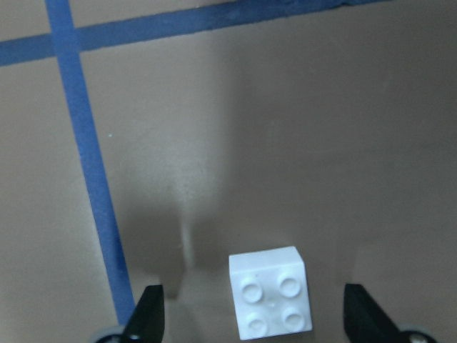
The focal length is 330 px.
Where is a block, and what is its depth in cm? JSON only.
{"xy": [271, 302], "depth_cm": 14.6}
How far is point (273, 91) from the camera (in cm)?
14.9
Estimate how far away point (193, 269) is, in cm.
16.1
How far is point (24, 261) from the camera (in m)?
0.160
